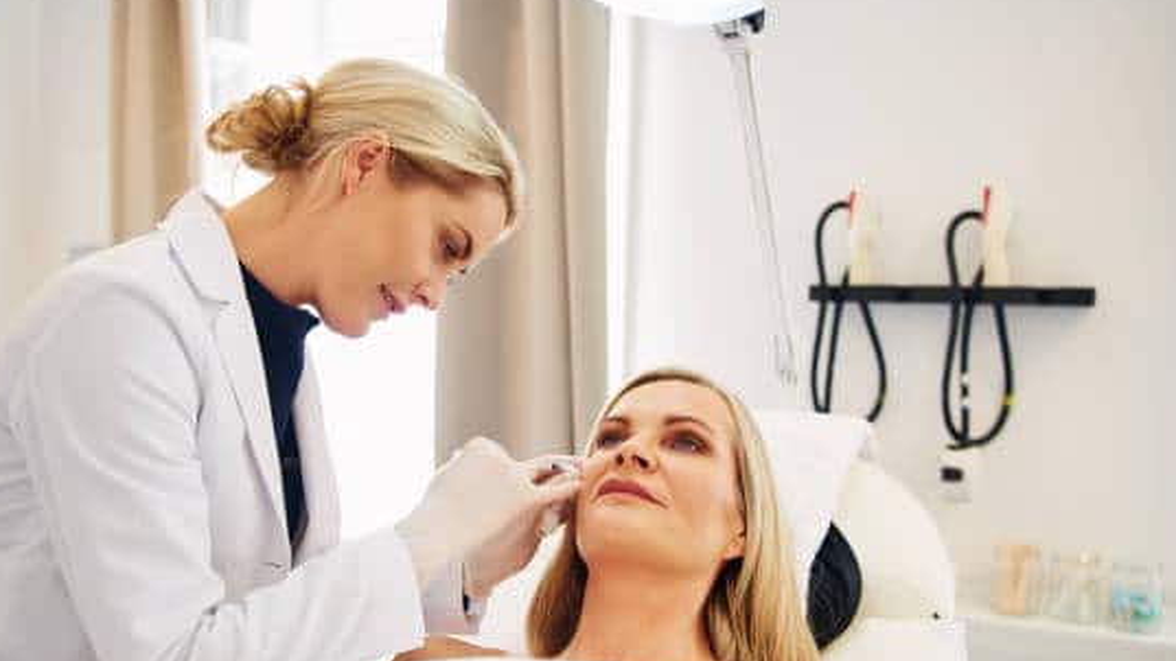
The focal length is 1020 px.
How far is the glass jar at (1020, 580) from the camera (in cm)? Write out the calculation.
Edge pixels: (1022, 543), (1015, 616)
True size ≈ 13.4 cm
Apparent size = √((1022 − 1015)² + (616 − 543)²) = 73 px
Distance = focal length × true size ÷ apparent size = 1020 × 13.4 ÷ 73 = 187.2 cm
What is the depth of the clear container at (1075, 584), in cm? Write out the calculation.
Edge pixels: (1082, 552), (1082, 624)
True size ≈ 12.9 cm
Apparent size = 624 − 552 = 72 px
Distance = focal length × true size ÷ apparent size = 1020 × 12.9 ÷ 72 = 182.8 cm
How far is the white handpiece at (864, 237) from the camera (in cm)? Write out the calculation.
Edge pixels: (863, 191), (860, 284)
True size ≈ 18.6 cm
Apparent size = √((863 − 860)² + (284 − 191)²) = 93 px
Distance = focal length × true size ÷ apparent size = 1020 × 18.6 ÷ 93 = 204.0 cm
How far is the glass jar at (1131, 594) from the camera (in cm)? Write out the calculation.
Edge pixels: (1135, 565), (1135, 632)
True size ≈ 11.6 cm
Apparent size = 632 − 565 = 67 px
Distance = focal length × true size ÷ apparent size = 1020 × 11.6 ÷ 67 = 176.6 cm
